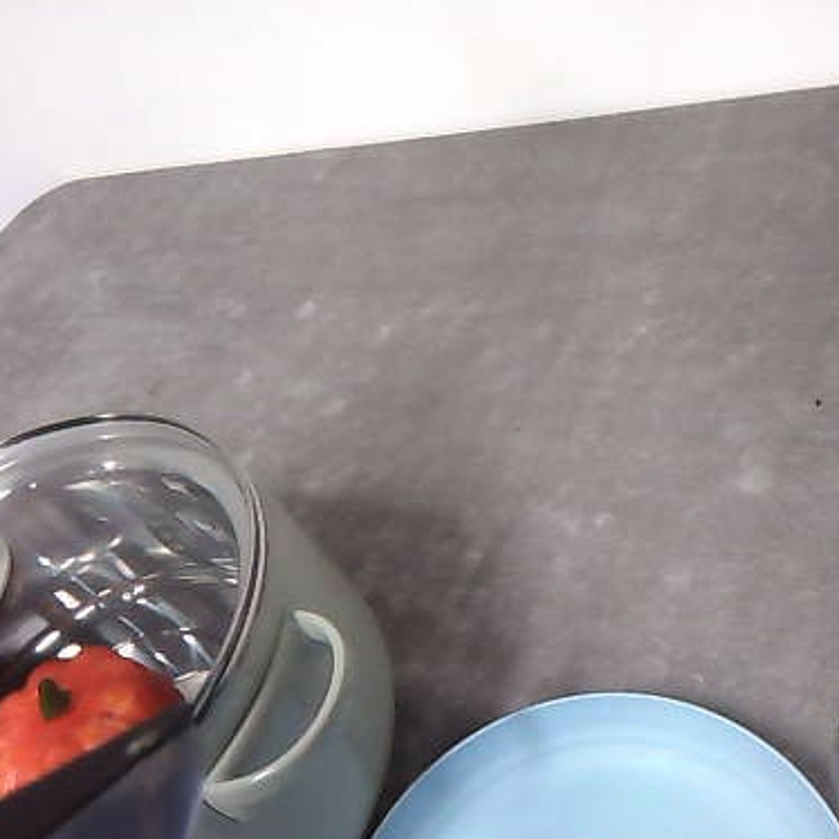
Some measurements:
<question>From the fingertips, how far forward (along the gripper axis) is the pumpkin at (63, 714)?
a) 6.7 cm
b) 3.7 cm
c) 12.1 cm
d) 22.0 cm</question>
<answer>d</answer>
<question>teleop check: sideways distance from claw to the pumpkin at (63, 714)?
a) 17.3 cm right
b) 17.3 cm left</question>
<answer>b</answer>
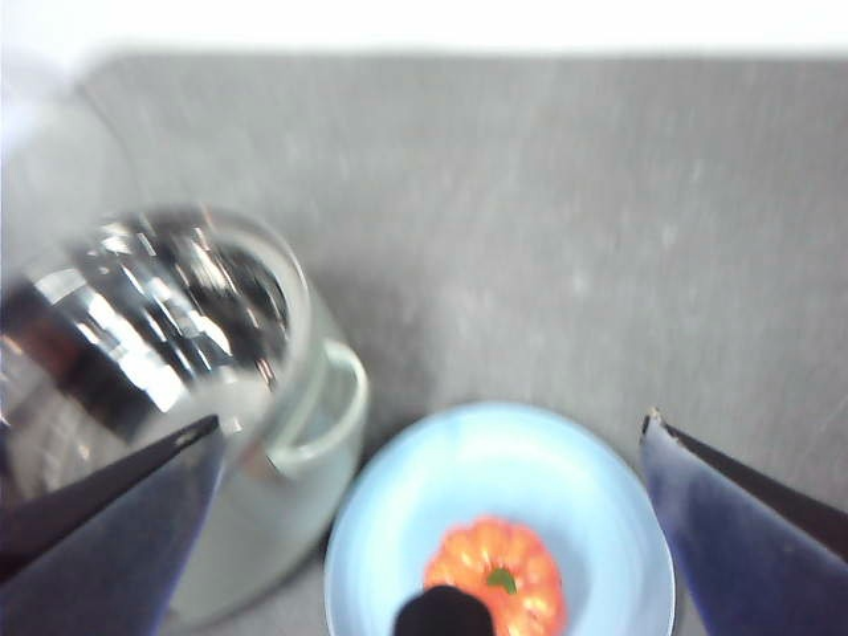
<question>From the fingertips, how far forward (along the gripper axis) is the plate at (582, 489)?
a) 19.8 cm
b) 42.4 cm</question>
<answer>a</answer>
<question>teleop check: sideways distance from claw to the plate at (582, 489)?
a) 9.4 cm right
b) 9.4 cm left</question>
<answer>a</answer>
